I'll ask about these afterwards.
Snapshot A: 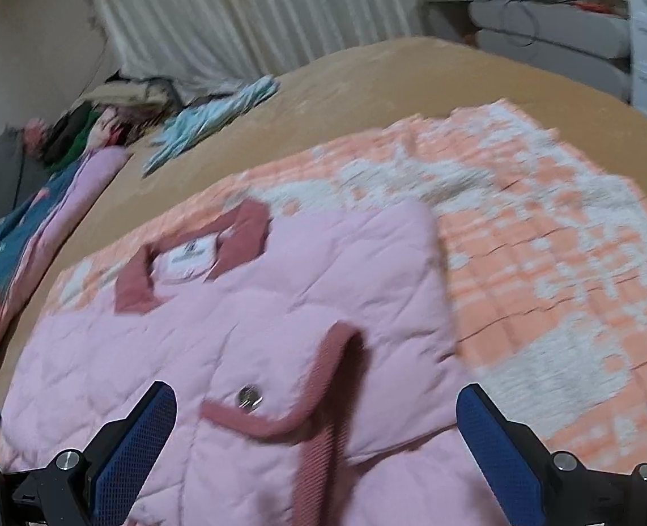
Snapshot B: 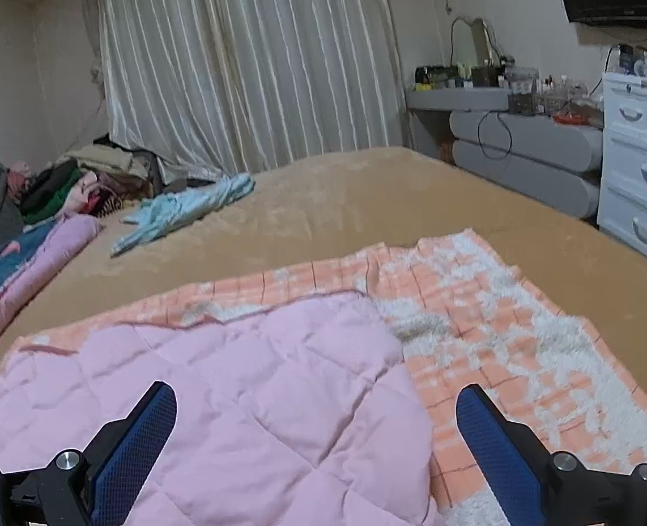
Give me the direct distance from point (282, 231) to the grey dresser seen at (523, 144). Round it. Approximately 127 cm.
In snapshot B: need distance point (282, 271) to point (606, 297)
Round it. Approximately 47 cm.
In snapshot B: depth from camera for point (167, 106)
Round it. Approximately 219 cm.
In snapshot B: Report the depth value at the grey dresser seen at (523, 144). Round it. Approximately 135 cm.
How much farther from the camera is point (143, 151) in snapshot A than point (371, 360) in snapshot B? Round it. 103 cm.
